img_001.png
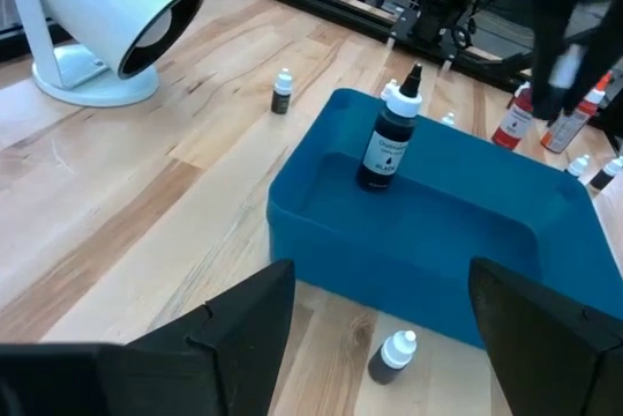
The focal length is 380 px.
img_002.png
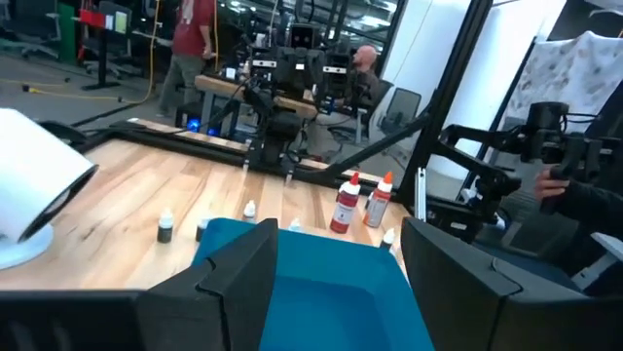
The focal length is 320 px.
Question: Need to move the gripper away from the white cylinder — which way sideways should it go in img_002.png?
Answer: right

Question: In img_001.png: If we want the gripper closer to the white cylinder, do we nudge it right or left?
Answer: left

